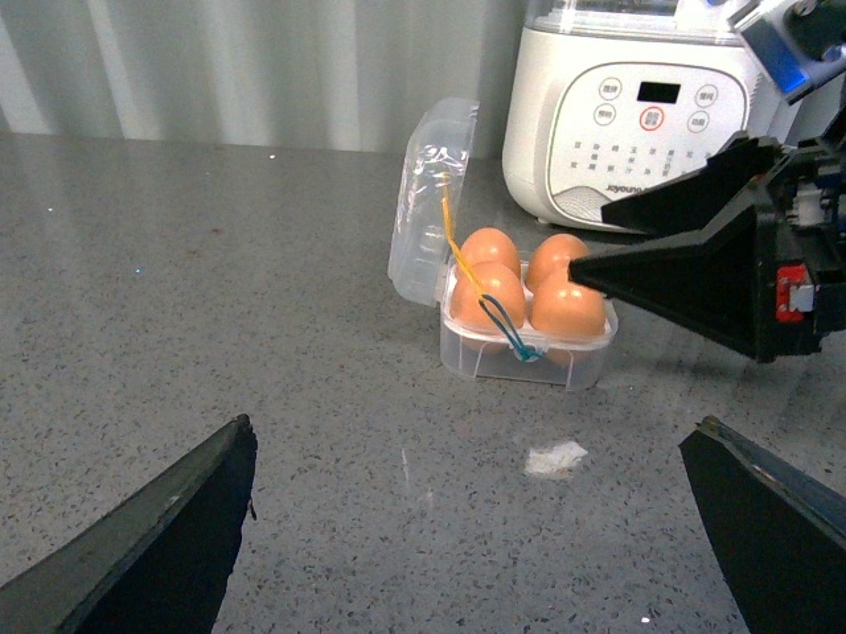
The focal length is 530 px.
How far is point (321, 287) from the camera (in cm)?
39.6
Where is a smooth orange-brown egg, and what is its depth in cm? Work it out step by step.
Location: (562, 247)
Edges: (527, 275), (578, 238)
Size in pixels = sqrt((578 - 527)**2 + (275 - 238)**2) = 63 px
Real size ~ 4.0 cm
Distance = focal length * real size / size in pixels = 530 * 4.0 / 63 = 33.7 cm
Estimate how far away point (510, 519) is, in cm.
22.9
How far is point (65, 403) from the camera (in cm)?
27.8
